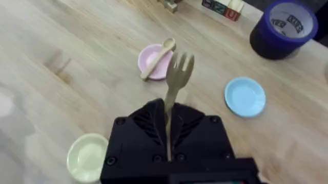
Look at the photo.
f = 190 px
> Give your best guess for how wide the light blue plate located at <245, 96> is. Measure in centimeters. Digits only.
8.1
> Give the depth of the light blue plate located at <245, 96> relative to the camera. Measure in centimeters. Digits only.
37.3
